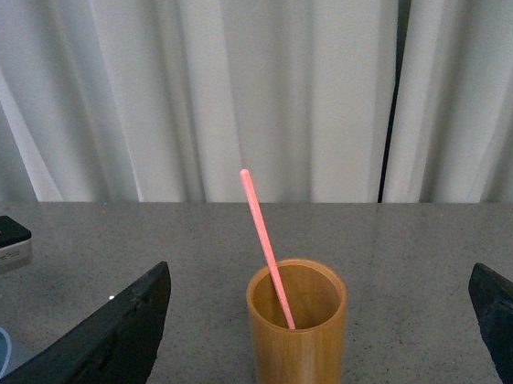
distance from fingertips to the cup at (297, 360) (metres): 0.206
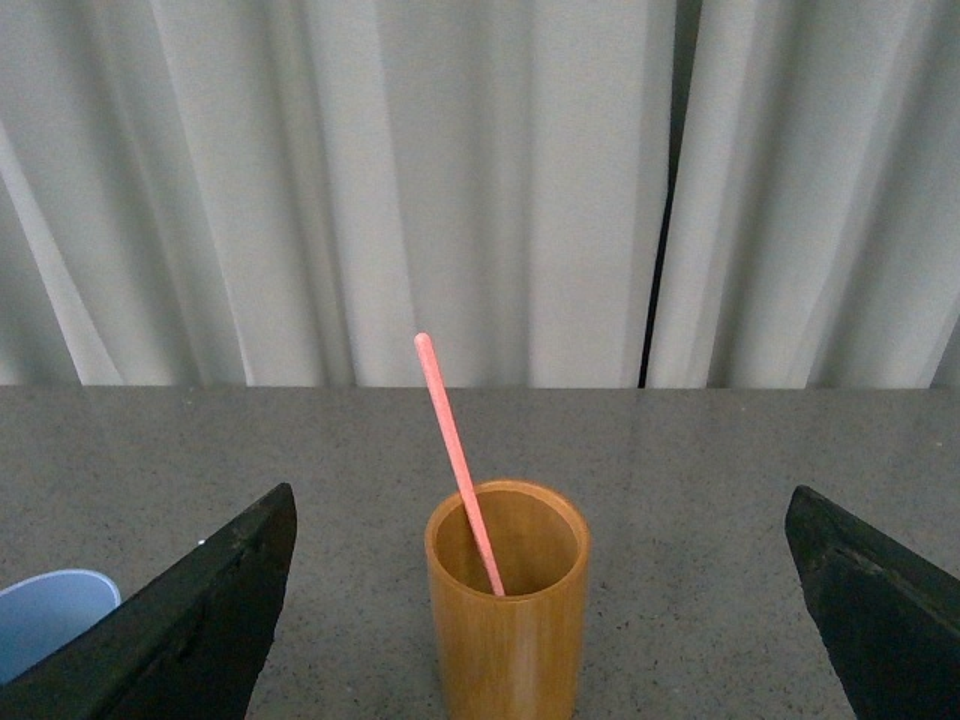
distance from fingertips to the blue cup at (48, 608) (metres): 0.328
